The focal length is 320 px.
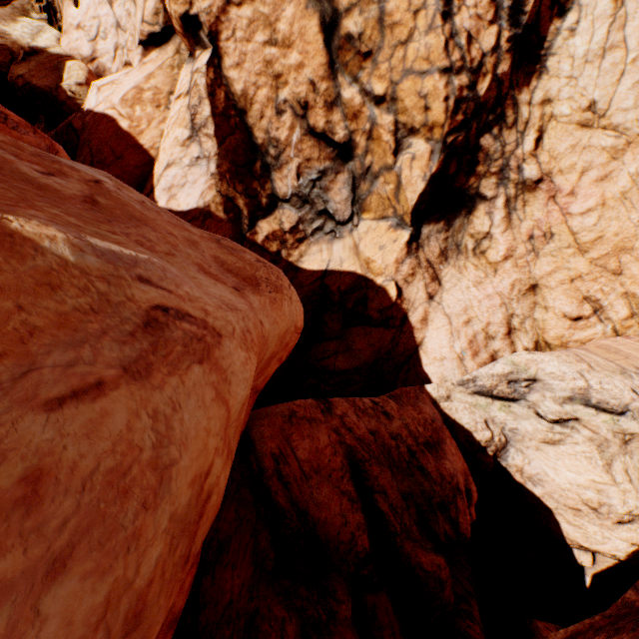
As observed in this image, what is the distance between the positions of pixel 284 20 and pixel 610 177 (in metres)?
14.7

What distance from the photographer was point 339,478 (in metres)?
7.96

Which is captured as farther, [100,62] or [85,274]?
[100,62]

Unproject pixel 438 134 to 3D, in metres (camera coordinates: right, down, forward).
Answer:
(4.62, -7.16, 12.36)

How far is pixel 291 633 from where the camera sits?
6250mm

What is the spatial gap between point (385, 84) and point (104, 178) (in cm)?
1175

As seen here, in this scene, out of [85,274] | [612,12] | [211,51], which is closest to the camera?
[85,274]

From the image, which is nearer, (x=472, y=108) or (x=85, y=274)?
(x=85, y=274)

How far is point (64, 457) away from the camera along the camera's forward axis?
170 centimetres

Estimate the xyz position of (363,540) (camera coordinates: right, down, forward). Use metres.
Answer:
(1.00, 5.00, 7.23)

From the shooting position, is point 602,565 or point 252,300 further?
point 602,565

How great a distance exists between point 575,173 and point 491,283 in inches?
208

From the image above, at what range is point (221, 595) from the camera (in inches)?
255

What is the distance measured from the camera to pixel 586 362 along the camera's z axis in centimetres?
1078

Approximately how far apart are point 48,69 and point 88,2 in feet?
23.4

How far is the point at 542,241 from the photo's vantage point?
44.5ft

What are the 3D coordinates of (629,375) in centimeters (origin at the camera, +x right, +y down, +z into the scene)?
(998, 182, 1028)

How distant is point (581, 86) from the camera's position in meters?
12.5

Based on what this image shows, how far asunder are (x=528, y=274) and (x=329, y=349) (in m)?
9.14

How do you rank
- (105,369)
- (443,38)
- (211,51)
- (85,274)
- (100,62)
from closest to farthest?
(105,369)
(85,274)
(443,38)
(211,51)
(100,62)

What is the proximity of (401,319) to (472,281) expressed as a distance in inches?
155

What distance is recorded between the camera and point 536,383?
11117mm

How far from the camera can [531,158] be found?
13.2 meters
